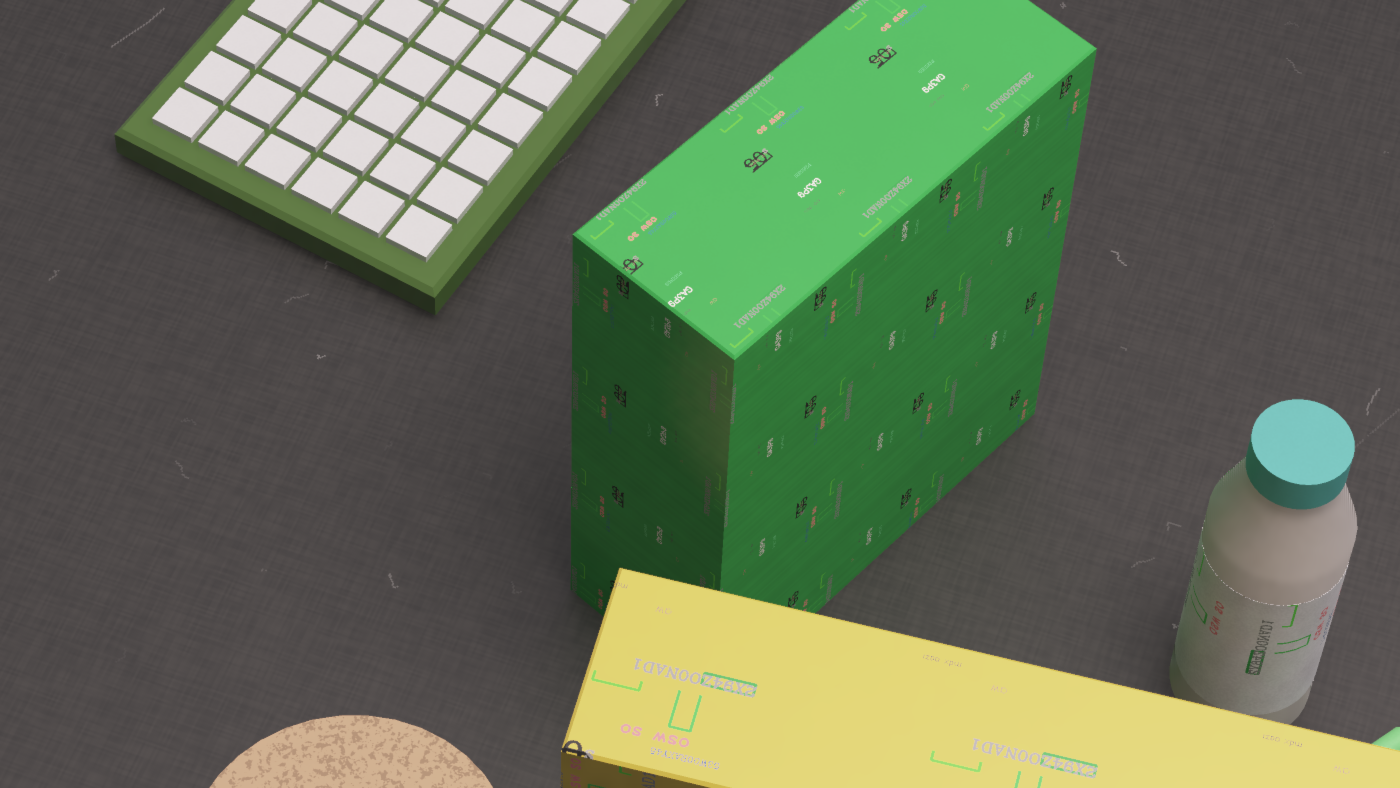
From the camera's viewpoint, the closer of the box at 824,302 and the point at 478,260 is the box at 824,302.
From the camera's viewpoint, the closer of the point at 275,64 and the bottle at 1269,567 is the bottle at 1269,567.
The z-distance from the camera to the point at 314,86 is 1.39 metres.
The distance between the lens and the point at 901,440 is 1.26 metres.
